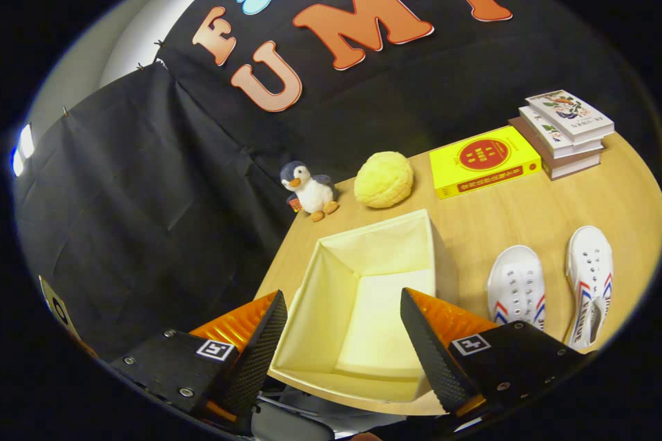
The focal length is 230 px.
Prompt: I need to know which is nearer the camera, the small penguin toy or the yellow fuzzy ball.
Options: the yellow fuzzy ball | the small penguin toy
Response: the yellow fuzzy ball

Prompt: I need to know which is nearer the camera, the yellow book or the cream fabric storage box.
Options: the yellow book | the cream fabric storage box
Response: the cream fabric storage box

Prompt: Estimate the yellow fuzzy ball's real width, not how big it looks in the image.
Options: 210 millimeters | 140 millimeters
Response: 140 millimeters

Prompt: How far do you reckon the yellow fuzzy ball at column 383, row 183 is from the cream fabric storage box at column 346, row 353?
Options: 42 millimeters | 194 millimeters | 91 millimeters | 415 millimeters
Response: 415 millimeters

